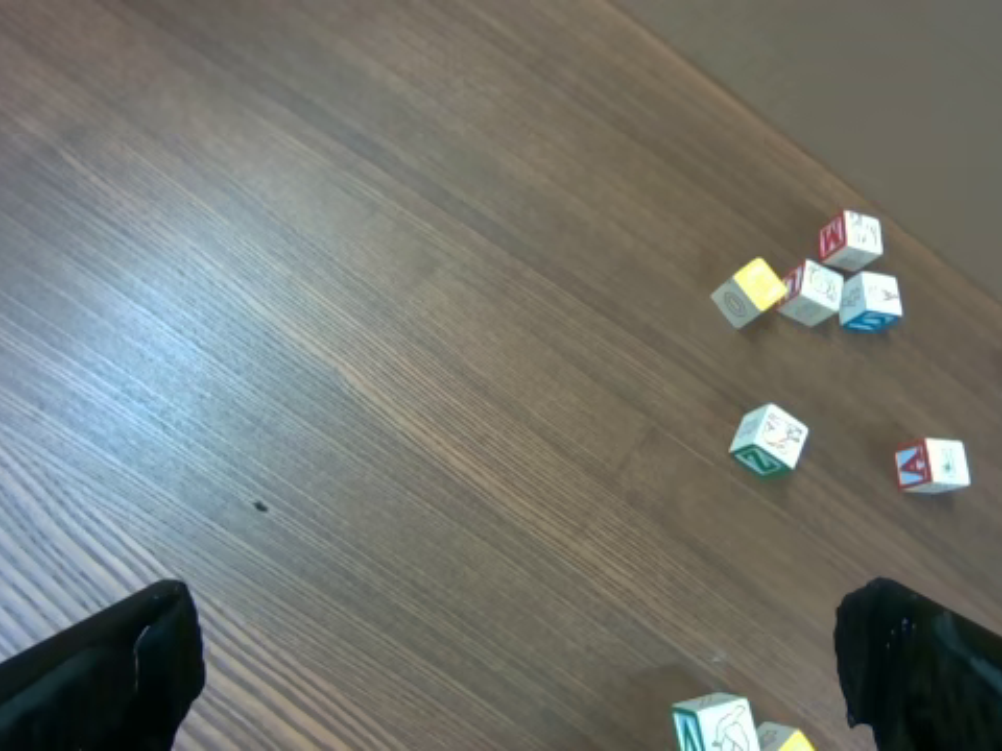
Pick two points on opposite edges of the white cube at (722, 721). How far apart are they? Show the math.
Actual size ≈ 4.0 cm
Opposite edges: (675, 721), (754, 721)
Size in the image = 754 - 675 = 79 px
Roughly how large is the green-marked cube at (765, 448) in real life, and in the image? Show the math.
Actual size ≈ 3.9 cm
Opposite edges: (755, 469), (784, 411)
Size in the image = √((784 - 755)² + (469 - 411)²) = 65 px
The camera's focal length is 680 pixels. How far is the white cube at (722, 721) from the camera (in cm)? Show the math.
Depth = focal length × actual size / size in the image = 680 × 4.0 / 79 = 34.4 cm
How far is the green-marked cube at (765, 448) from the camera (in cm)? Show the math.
Depth = focal length × actual size / size in the image = 680 × 3.9 / 65 = 40.8 cm
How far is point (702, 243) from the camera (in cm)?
47.7
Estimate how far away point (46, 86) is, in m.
0.383
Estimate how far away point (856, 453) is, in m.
0.453
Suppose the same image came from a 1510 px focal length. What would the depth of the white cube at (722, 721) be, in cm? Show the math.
Depth = focal length × actual size / size in the image = 1510 × 4.0 / 79 = 76.5 cm
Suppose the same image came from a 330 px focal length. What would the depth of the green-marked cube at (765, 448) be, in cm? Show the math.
Depth = focal length × actual size / size in the image = 330 × 3.9 / 65 = 19.8 cm
